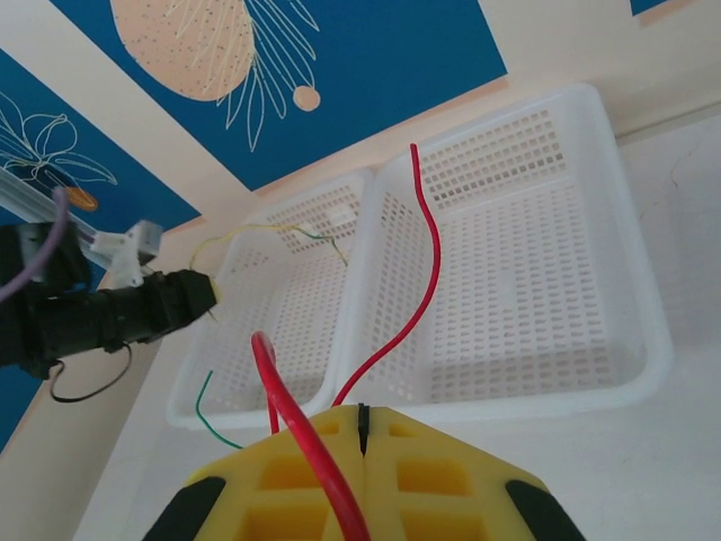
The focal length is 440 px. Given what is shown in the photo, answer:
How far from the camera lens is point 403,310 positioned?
1.630ft

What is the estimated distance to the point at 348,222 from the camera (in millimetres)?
666

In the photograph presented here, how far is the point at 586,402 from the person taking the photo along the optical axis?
28.5 centimetres

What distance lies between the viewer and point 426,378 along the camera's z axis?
47.0 cm

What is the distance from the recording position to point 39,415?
2.445 ft

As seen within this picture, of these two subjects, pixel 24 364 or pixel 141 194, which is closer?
pixel 24 364

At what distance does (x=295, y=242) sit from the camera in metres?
0.723

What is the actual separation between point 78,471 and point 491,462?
36.63 inches

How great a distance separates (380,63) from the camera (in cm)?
50.9

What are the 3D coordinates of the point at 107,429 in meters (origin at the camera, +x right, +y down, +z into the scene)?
(-0.474, 0.302, 0.830)

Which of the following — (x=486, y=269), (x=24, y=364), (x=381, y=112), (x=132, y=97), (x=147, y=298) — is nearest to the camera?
(x=24, y=364)

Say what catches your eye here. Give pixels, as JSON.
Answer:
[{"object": "short green strand", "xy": [197, 407]}, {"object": "red cable", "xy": [436, 257]}]

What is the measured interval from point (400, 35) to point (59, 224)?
0.390 m

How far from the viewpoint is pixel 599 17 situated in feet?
1.430

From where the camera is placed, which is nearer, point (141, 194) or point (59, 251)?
point (59, 251)

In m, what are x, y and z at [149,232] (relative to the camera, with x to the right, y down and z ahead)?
(-0.233, -0.042, 0.492)

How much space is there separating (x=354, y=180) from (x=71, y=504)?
0.731 meters

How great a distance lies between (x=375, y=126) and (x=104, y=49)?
0.351 meters
